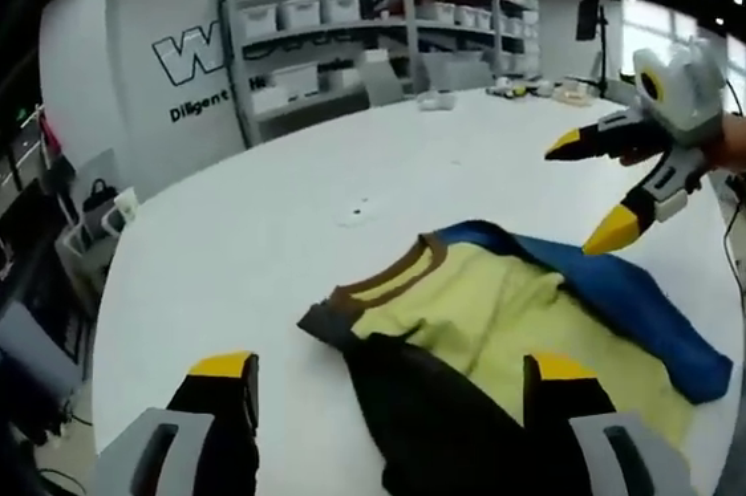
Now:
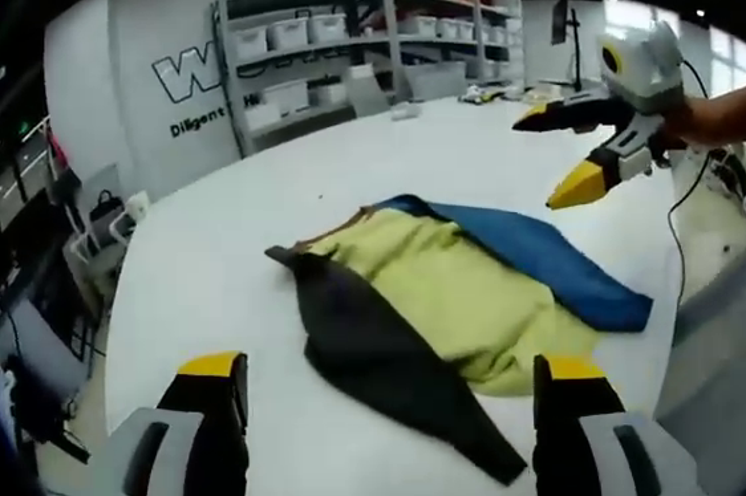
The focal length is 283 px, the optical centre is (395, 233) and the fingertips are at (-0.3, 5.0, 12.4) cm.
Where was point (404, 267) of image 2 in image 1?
[508, 344]
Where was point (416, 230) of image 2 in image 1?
[506, 278]
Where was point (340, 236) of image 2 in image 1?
[416, 298]
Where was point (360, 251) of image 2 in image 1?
[455, 329]
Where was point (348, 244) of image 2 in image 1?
[437, 319]
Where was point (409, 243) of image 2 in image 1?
[502, 300]
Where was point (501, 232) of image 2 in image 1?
[605, 286]
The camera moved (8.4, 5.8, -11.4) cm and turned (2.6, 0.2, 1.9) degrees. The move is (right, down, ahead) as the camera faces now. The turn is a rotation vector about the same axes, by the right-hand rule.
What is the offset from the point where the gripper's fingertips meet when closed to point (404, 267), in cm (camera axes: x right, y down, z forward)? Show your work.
In image 1: (508, 344)
Lens distortion: too large to triangulate
Estimated depth ≈ 31.5 cm
Right of the camera = (x - centre x) · depth / focal length = (404 - 395) · 31.5 / 283 = 1.0 cm
Down from the camera = (y - centre y) · depth / focal length = (267 - 233) · 31.5 / 283 = 3.8 cm
Offset = (right, down, depth) - fingertips = (1.0, 3.8, 31.5) - (-0.3, 5.0, 12.4) = (1.3, -1.2, 19.1) cm
Between the fingers? no
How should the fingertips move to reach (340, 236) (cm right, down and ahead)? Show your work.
In image 1: (416, 298)
Lens distortion: small
With the camera's turn undone = (416, 298) rotated by (-2.6, -0.2, -1.9) degrees = (418, 311)
Parallax in x = 418 - 340 = 78 px
Pixels from centre = 418 - 395 = 23 px
Depth = (focal length · move right - pixels from centre · move ahead) / parallax = (283 · 8.4 - 23 · (-11.4)) / 78 = (2377.2 - (-262.2)) / 78 = 2639.4 / 78 = 33.8 cm
Right of the camera = (x - centre x) · depth / focal length = (340 - 395) · 33.8 / 283 = -6.6 cm
Down from the camera = (y - centre y) · depth / focal length = (236 - 233) · 33.8 / 283 = 0.4 cm
Offset = (right, down, depth) - fingertips = (-6.6, 0.4, 33.8) - (-0.3, 5.0, 12.4) = (-6.3, -4.6, 21.4) cm
Between the fingers? no
